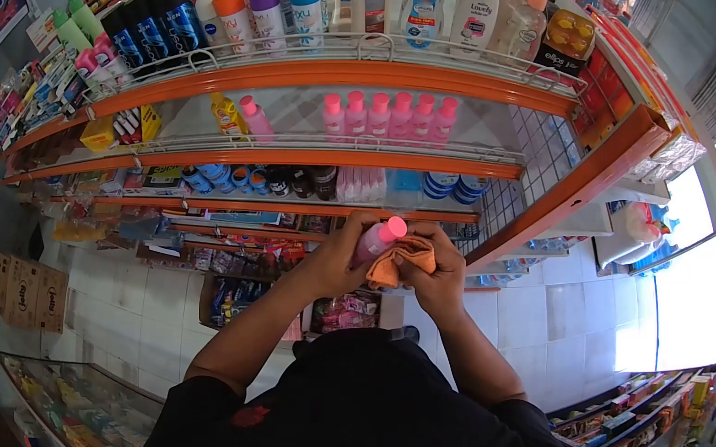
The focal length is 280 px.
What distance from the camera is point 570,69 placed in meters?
0.273

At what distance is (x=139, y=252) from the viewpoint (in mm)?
1543

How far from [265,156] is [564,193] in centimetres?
61.7

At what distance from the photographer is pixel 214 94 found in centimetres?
39.9

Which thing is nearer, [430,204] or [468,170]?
[468,170]

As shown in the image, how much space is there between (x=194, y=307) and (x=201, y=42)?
1.716m

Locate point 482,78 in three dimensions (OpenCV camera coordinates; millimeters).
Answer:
(167, -193, 313)

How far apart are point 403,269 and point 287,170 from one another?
0.446m

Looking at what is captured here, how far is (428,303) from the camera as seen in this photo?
0.351m

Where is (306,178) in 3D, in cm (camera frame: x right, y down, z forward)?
(-12.6, -11.0, 67.8)

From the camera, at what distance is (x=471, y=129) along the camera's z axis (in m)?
0.518

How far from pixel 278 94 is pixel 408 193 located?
412 mm

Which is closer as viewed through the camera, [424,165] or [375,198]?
[424,165]

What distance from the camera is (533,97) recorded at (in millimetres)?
319

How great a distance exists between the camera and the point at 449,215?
730 millimetres

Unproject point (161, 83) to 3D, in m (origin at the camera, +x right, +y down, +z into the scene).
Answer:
(-0.319, -0.227, 0.334)

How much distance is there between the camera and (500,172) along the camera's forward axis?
0.505 m

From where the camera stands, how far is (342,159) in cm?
56.6

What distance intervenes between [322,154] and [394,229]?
313 mm

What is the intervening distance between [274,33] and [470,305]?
1.656 m
